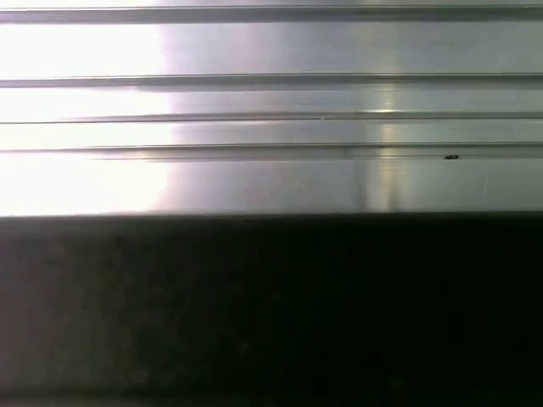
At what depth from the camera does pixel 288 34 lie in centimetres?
19.1

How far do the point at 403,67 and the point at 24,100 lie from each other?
21.9 cm

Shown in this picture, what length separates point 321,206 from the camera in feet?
0.619

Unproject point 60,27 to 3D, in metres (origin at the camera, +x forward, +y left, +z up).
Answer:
(0.190, 0.119, 0.102)

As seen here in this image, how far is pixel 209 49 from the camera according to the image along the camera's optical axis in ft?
0.626

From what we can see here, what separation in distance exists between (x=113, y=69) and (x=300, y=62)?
0.107 meters

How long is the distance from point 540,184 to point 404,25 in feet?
0.393

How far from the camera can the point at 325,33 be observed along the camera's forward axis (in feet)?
0.627

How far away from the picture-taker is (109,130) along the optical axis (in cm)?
19.4

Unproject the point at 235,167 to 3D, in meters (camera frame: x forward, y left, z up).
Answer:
(0.193, 0.020, 0.023)

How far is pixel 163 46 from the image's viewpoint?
19.0 cm

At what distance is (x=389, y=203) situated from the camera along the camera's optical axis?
0.189m

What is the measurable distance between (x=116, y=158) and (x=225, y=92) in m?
0.073

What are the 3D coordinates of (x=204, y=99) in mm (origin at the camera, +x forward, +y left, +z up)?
(192, 37, 62)

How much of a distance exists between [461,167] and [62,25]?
0.796ft

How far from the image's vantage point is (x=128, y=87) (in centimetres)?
19.2

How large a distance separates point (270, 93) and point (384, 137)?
0.071 meters

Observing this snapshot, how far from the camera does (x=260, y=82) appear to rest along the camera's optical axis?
192 mm
